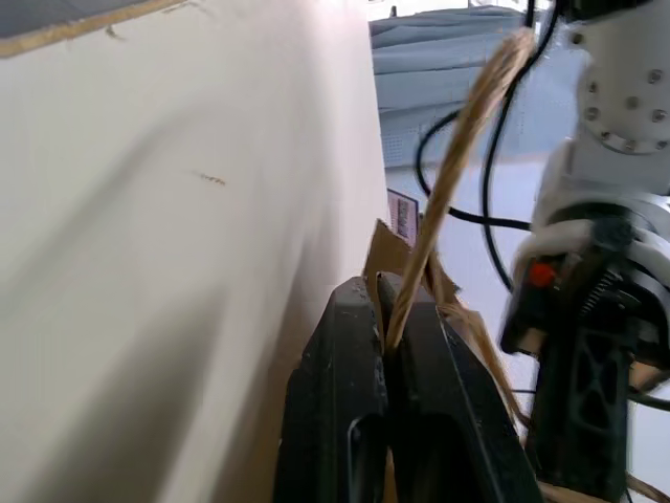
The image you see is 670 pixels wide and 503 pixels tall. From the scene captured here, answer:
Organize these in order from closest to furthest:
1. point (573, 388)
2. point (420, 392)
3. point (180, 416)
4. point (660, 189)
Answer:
point (420, 392) < point (180, 416) < point (573, 388) < point (660, 189)

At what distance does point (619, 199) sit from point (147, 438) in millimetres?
210

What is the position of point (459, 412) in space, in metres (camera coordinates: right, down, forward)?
(0.019, 0.023, 0.060)

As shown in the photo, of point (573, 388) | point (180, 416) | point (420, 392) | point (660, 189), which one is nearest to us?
point (420, 392)

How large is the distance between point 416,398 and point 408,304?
0.056 ft

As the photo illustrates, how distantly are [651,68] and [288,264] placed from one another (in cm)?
17.2

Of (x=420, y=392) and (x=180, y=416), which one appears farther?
(x=180, y=416)

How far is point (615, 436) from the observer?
12.2 centimetres

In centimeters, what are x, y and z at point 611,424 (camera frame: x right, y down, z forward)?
(8.5, 5.2, 12.4)

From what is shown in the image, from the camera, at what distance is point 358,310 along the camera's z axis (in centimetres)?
7.5

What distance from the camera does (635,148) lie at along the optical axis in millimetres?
185

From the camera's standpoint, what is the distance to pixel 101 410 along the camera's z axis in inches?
2.77

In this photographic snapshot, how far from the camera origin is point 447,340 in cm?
7.0

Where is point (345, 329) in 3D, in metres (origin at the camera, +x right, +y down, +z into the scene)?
(0.003, 0.013, 0.070)

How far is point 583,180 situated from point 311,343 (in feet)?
0.609

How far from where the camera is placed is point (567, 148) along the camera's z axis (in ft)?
0.676

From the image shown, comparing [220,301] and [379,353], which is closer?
[379,353]

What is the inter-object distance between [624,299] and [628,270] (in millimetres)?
10

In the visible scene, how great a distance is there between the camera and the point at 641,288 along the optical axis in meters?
0.142

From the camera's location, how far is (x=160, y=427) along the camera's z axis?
0.082m

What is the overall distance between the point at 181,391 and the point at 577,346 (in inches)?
5.06

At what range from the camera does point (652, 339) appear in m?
0.145

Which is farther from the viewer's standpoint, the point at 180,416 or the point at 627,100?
the point at 627,100
